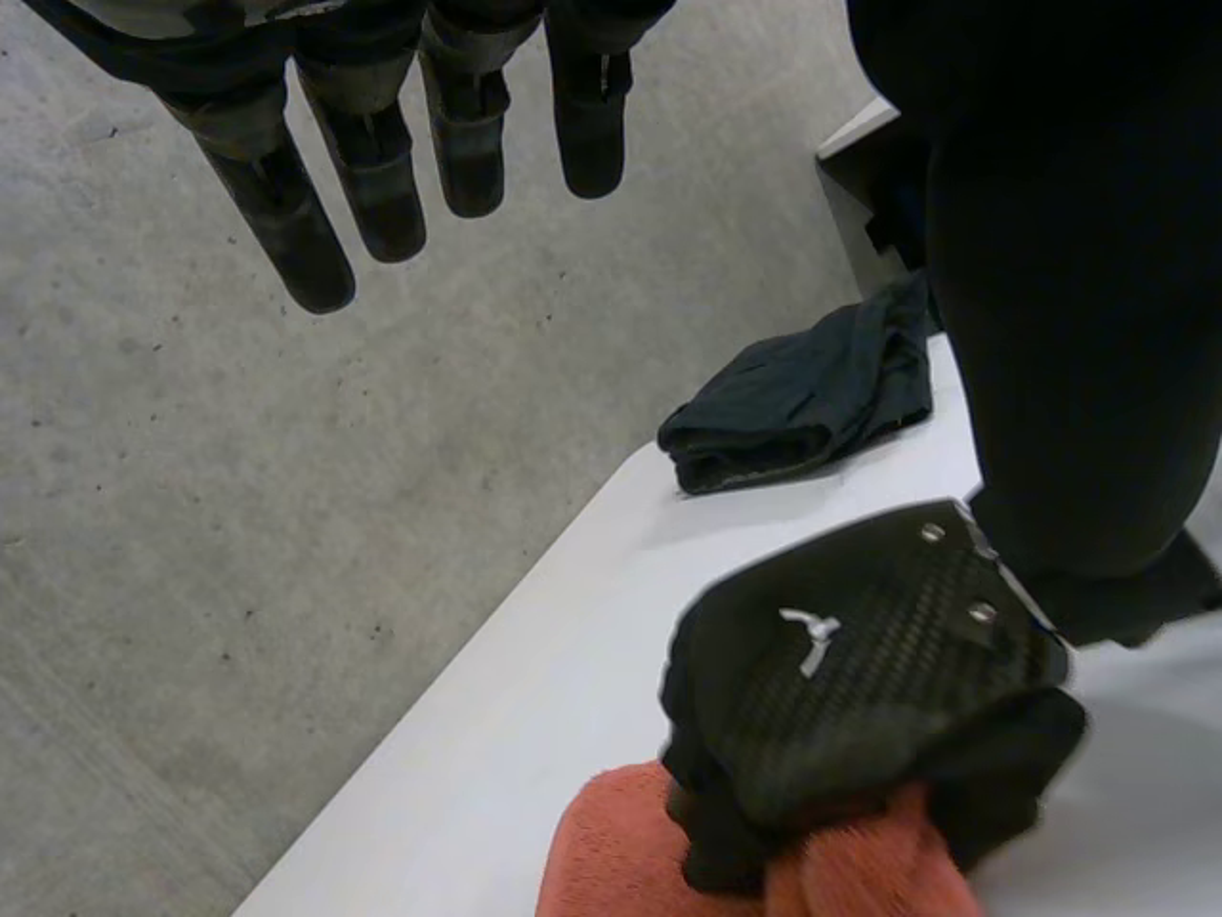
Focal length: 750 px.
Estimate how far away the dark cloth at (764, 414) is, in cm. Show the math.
Real size ≈ 24.4 cm
Edges: (671, 456), (924, 345)
Apparent size = √((924 - 671)² + (456 - 345)²) = 276 px
Depth = focal length × real size / apparent size = 750 × 24.4 / 276 = 66.3 cm
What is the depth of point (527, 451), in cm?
88.9
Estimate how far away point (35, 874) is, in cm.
50.3
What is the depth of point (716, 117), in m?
1.387
